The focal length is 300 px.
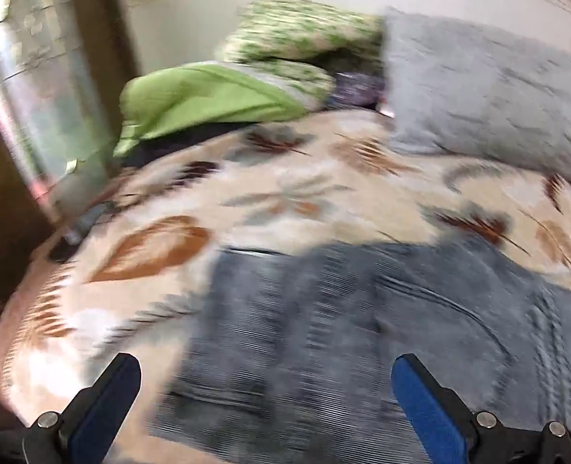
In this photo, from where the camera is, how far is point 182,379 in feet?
0.577

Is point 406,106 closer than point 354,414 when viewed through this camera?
No

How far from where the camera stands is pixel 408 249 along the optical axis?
0.900 feet

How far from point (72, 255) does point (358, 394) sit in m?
0.409

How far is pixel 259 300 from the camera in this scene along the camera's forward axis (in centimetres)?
22.7

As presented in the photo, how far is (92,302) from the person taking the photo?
27.7 centimetres

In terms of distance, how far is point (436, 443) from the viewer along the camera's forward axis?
6.4 cm

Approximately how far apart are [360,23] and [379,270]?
60.8 centimetres

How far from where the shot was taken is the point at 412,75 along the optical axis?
19.53 inches

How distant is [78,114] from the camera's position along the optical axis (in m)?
0.727

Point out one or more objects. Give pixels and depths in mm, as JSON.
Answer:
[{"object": "leaf-patterned blanket", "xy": [274, 193], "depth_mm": 422}, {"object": "folded blue-grey jeans", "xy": [386, 325], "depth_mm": 205}]

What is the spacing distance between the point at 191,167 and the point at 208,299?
1.037ft

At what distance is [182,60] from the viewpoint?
96.0cm

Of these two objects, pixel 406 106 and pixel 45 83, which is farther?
pixel 45 83

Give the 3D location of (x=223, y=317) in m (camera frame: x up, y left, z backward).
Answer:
(-0.065, 0.047, -0.220)

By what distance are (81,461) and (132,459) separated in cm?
18.0

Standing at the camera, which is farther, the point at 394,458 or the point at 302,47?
the point at 302,47

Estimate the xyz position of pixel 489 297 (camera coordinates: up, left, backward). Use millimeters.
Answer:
(-54, -194, -230)
